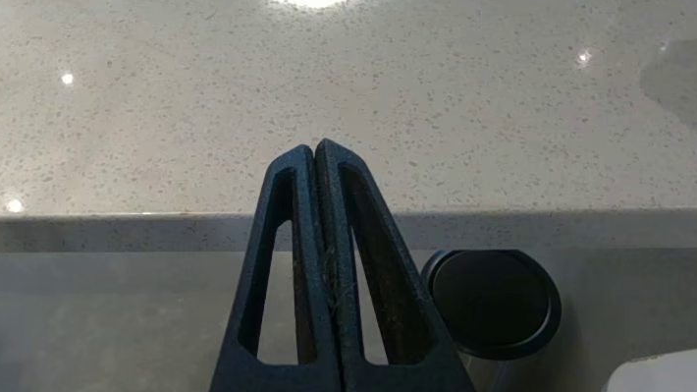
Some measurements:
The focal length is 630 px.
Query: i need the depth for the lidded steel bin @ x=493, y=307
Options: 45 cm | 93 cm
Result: 93 cm
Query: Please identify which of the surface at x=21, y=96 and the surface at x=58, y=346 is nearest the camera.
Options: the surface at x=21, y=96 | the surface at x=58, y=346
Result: the surface at x=21, y=96
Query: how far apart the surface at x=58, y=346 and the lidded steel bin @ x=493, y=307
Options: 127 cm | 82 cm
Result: 82 cm
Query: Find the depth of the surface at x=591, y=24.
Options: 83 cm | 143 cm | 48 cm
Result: 48 cm
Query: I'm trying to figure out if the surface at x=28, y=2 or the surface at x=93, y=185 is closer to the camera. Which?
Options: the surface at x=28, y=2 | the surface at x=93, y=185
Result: the surface at x=93, y=185
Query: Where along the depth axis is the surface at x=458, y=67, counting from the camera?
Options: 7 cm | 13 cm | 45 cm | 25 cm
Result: 45 cm
